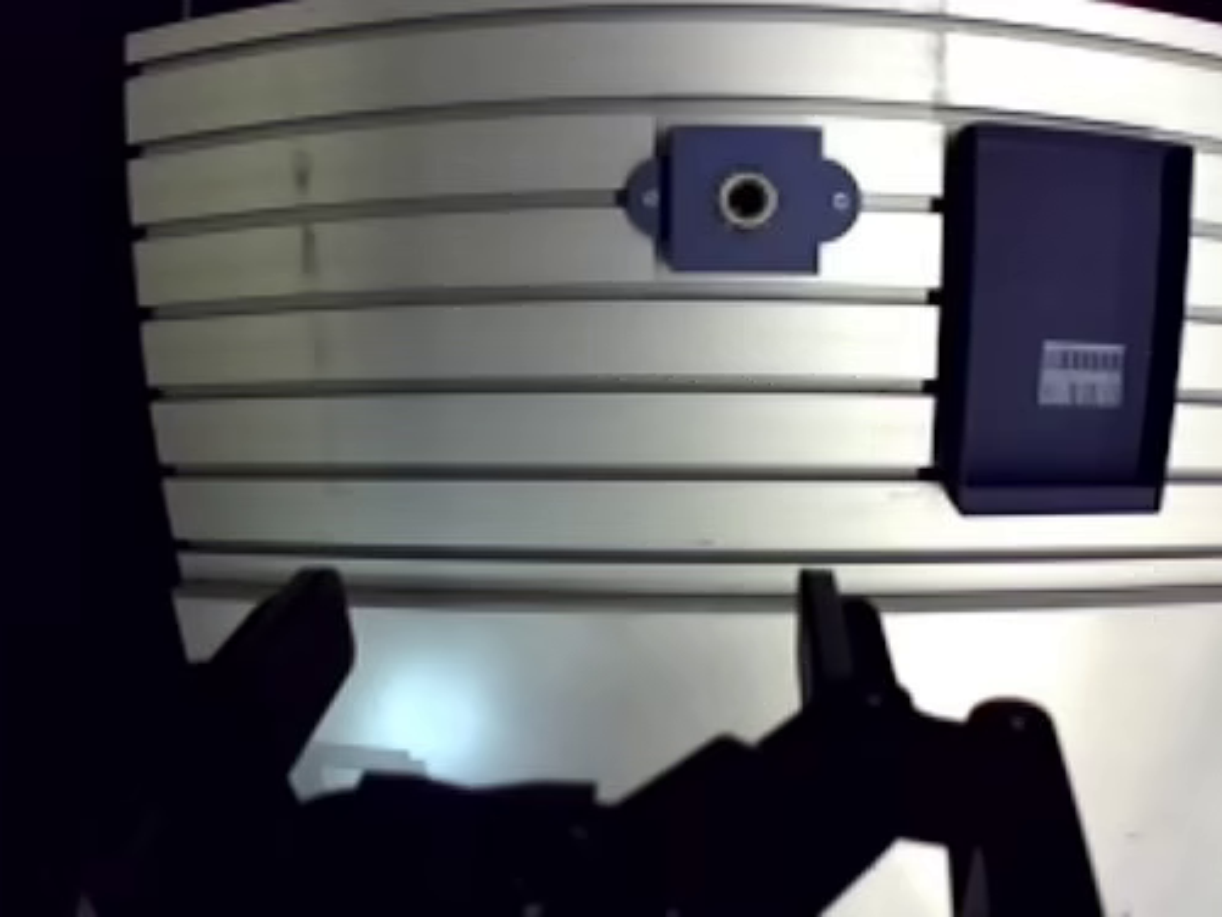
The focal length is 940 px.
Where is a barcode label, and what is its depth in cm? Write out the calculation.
Location: (1081, 367)
Edges: (1080, 405), (1082, 341)
Size in pixels = √((1082 - 1080)² + (405 - 341)²) = 64 px
Actual size ≈ 3.6 cm
Depth = focal length × actual size / size in pixels = 940 × 3.6 / 64 = 52.9 cm
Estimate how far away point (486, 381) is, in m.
0.50
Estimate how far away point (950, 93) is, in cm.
45.3
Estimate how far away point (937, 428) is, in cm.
51.1
